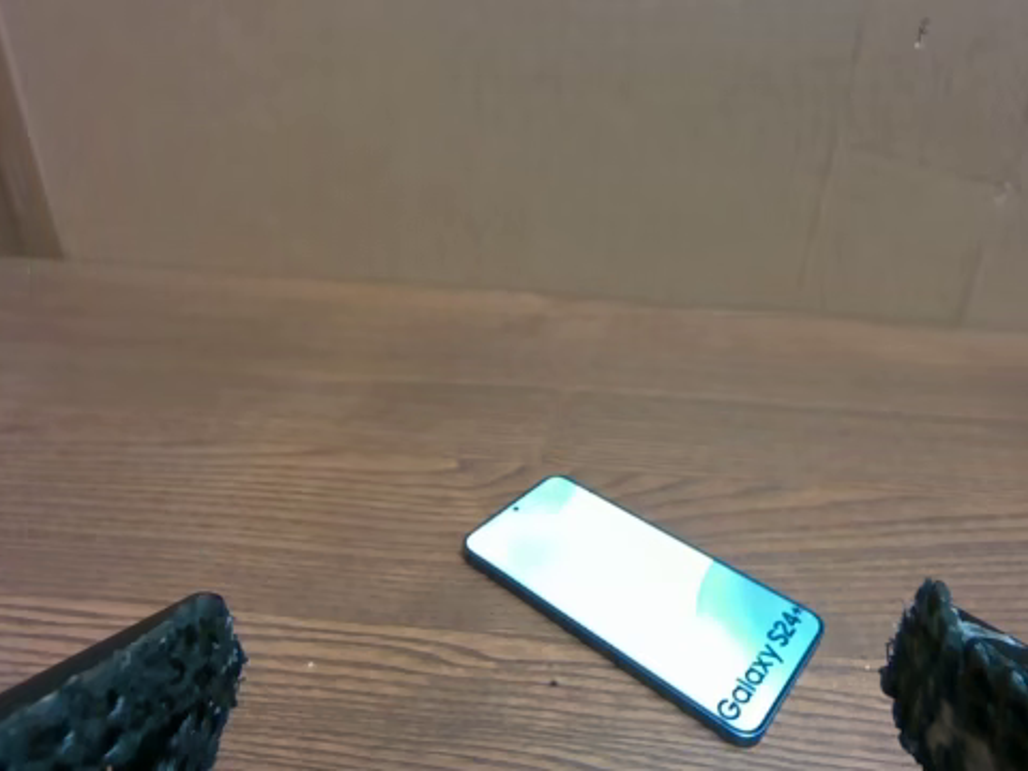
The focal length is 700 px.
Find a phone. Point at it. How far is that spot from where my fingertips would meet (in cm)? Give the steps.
Where the fingertips would meet: at (571, 632), depth ≈ 9.5 cm
Phone: at (692, 624), depth ≈ 29.4 cm
Forward = object depth - fingertip depth = 29.4 - 9.5 = 19.9 cm
Right of the fingertips ≈ 4.9 cm
Down from the fingertips ≈ 6.7 cm
Distance = sqrt(forward^2 + right^2 + down^2) = sqrt(19.9^2 + 4.9^2 + 6.7^2) = 21.6 cm
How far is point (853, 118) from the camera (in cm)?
54.0
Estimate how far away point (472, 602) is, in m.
0.31
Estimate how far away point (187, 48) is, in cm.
54.2
